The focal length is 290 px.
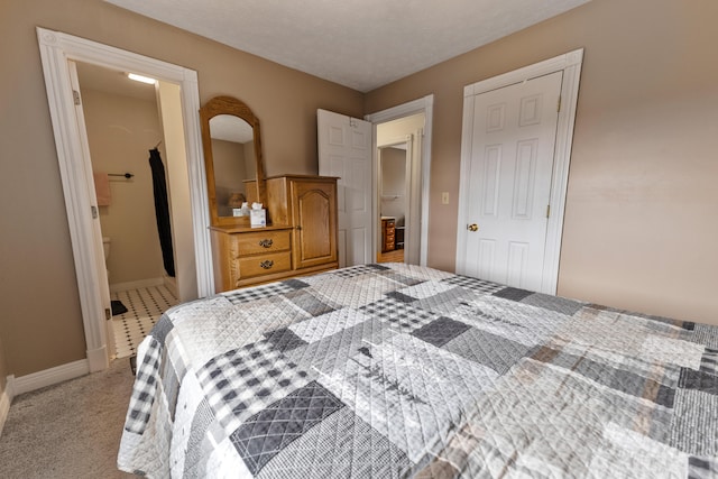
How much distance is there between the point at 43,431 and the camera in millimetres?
1441

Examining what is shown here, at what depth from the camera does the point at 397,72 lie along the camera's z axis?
282 centimetres

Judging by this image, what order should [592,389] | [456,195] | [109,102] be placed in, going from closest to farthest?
[592,389] → [456,195] → [109,102]

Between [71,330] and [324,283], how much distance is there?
1763 millimetres

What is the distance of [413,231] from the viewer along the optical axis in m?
4.18

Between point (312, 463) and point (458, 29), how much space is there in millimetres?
2657

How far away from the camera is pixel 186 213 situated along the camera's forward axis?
9.00 ft

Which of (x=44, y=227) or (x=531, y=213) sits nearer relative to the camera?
(x=44, y=227)

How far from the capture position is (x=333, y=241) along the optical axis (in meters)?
2.62

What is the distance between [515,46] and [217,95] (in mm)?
2354

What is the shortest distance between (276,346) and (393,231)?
517 cm

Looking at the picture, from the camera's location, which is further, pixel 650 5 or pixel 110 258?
pixel 110 258

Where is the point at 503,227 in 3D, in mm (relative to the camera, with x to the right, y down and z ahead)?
(1194, -102, 2371)

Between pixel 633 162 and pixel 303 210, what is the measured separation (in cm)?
225

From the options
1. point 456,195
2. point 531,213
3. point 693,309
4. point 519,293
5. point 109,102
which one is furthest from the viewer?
point 109,102

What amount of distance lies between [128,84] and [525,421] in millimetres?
4174

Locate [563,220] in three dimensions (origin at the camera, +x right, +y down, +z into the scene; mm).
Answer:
(1466, -137, 2049)

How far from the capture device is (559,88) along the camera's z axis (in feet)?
6.57

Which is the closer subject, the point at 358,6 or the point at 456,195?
the point at 358,6

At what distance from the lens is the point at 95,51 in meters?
1.77

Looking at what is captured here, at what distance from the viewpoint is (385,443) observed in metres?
0.52

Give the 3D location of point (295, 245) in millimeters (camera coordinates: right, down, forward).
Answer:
(-520, 46, 2346)

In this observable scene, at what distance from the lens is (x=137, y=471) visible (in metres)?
1.03
